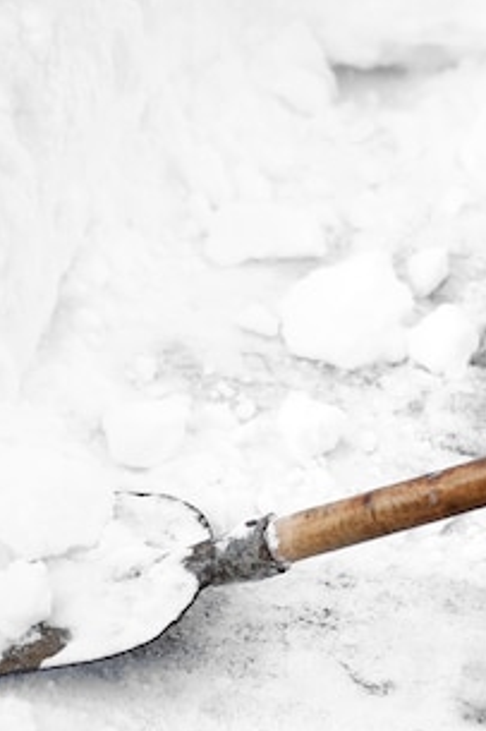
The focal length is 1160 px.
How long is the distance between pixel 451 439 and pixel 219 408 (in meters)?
0.50

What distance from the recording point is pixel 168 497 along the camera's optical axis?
218cm

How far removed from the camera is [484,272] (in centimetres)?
285

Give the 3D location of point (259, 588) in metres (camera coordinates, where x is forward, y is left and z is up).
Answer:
(2.16, -0.03, -0.42)

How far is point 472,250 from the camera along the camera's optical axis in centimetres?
291

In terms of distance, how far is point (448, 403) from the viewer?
252 centimetres

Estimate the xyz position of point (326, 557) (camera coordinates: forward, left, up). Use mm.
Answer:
(2218, -161, -370)

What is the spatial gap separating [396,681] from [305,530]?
1.13 ft

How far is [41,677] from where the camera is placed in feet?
6.41

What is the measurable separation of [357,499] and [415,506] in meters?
0.11

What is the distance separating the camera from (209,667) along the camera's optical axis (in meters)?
2.02

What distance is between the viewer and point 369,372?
8.56 feet

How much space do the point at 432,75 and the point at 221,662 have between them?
1897 millimetres

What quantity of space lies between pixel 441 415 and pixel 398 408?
0.31ft

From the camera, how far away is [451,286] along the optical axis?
2.81m

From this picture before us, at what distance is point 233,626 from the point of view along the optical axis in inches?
82.4

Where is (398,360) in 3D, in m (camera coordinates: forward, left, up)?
(2.62, -0.35, 0.01)
